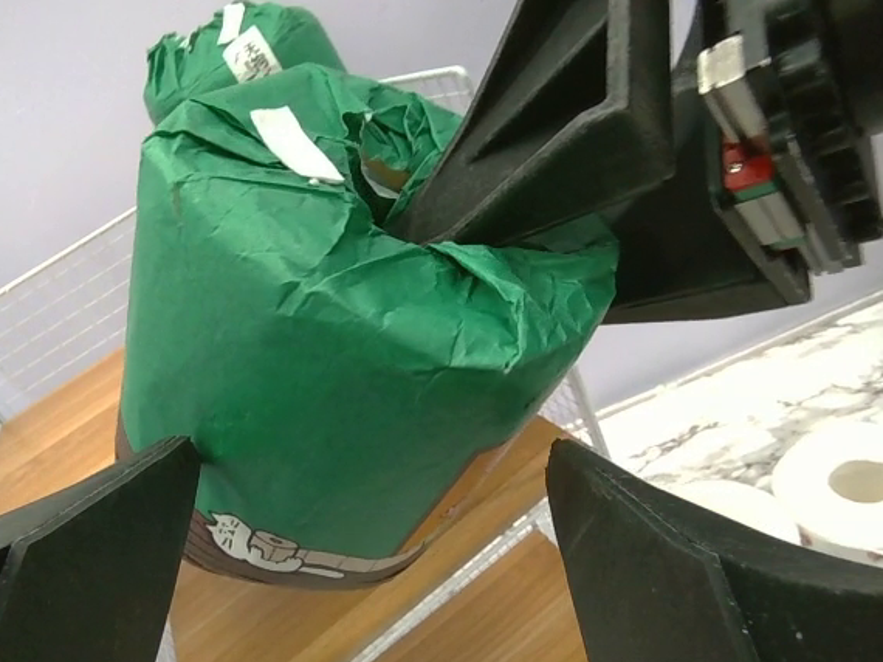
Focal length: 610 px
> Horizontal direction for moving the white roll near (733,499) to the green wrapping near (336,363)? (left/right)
left
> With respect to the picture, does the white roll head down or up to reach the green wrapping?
up
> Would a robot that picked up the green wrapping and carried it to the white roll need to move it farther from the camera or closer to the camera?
farther
